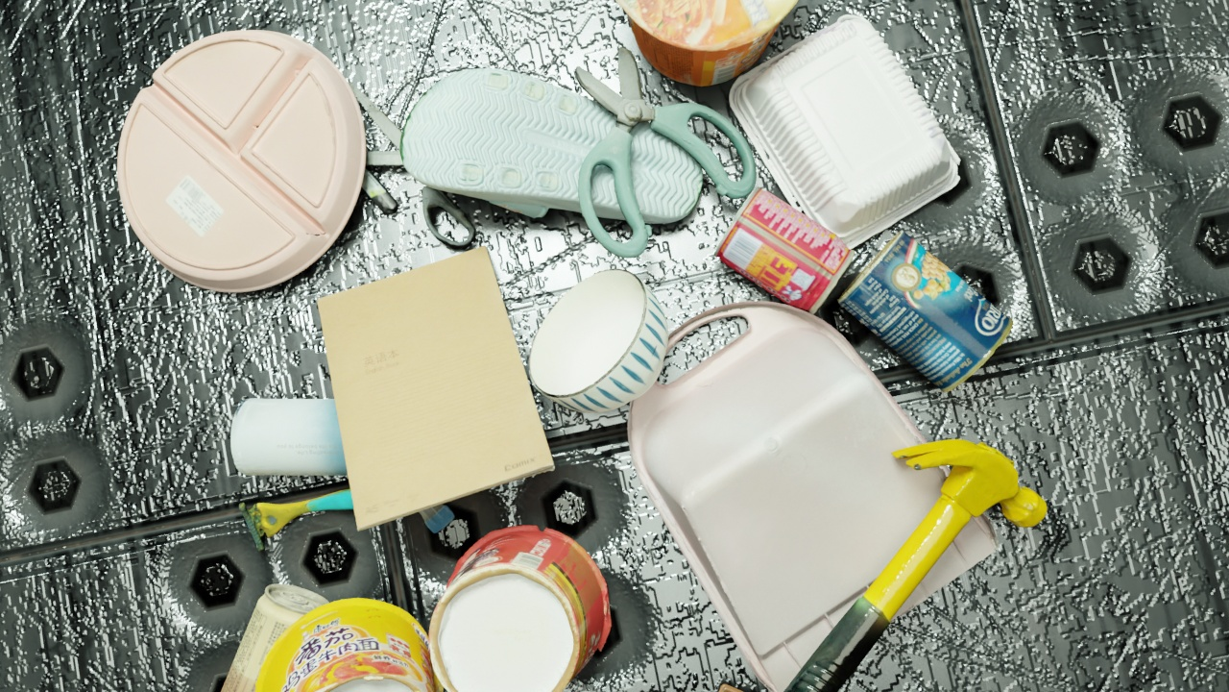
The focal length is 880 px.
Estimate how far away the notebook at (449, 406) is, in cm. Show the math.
Edge pixels: (383, 278), (453, 501)
Real size across the view ≈ 18.3 cm
Size in pixels = √((453 − 383)² + (501 − 278)²) = 234 px
Distance = focal length × real size / size in pixels = 880 × 18.3 / 234 = 68.8 cm
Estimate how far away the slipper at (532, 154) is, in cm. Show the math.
Edge pixels: (410, 112), (698, 198)
Real size across the view ≈ 24.6 cm
Size in pixels = √((698 − 410)² + (198 − 112)²) = 301 px
Distance = focal length × real size / size in pixels = 880 × 24.6 / 301 = 71.9 cm
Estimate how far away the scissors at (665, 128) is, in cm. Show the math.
Edge pixels: (622, 46), (622, 257)
Real size across the view ≈ 16.6 cm
Size in pixels = 257 − 46 = 211 px
Distance = focal length × real size / size in pixels = 880 × 16.6 / 211 = 69.2 cm
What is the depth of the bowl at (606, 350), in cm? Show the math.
Edge pixels: (603, 270), (602, 413)
Real size across the view ≈ 11.3 cm
Size in pixels = √((603 − 602)² + (413 − 270)²) = 143 px
Distance = focal length × real size / size in pixels = 880 × 11.3 / 143 = 69.5 cm
